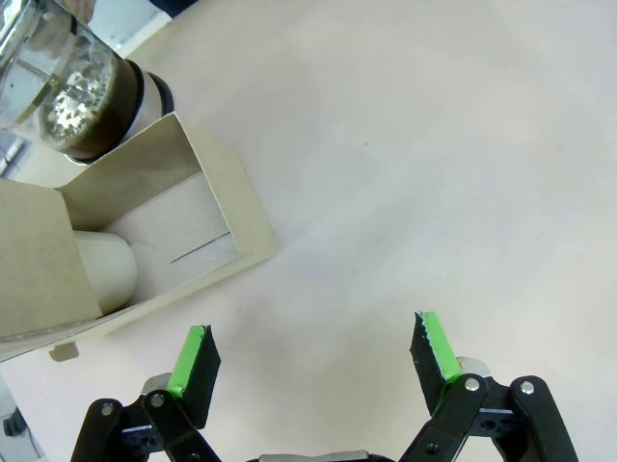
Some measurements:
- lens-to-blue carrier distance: No blue carrier visible
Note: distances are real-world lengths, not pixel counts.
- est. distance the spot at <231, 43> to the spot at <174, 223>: 162 mm
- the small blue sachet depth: Not in this picture
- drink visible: YES
